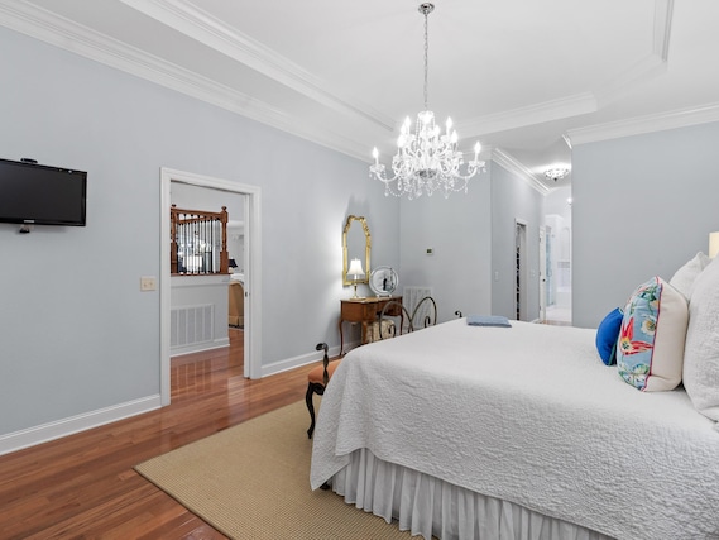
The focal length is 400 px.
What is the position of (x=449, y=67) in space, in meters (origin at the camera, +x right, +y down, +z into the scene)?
(0.79, -1.78, 3.50)

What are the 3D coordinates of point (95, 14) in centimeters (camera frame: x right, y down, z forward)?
(-170, -164, 257)

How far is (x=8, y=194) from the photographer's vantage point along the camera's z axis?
8.01 ft

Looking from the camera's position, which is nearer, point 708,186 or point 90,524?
point 90,524

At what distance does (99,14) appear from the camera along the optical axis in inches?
101

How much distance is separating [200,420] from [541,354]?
2.48 meters

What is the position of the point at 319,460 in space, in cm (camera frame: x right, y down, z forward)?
(-20, 95, 198)

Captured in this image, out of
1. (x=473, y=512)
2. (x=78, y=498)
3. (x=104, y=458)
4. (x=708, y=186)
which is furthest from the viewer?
(x=708, y=186)

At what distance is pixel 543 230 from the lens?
836 centimetres

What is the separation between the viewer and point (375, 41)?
10.1 ft

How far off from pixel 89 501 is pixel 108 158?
88.8 inches

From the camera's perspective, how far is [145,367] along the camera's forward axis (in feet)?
10.5

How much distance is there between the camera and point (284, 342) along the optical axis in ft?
14.4

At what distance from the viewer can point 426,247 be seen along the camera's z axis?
595 cm

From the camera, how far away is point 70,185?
8.84 feet

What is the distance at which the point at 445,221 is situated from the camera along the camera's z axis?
18.9 ft

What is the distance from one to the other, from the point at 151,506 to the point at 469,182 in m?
5.07

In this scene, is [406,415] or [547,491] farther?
[406,415]

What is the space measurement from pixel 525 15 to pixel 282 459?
11.1ft

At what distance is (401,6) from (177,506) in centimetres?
325

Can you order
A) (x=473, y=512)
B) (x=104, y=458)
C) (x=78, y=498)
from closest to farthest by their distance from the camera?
(x=473, y=512)
(x=78, y=498)
(x=104, y=458)

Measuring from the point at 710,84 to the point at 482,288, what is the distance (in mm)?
3071
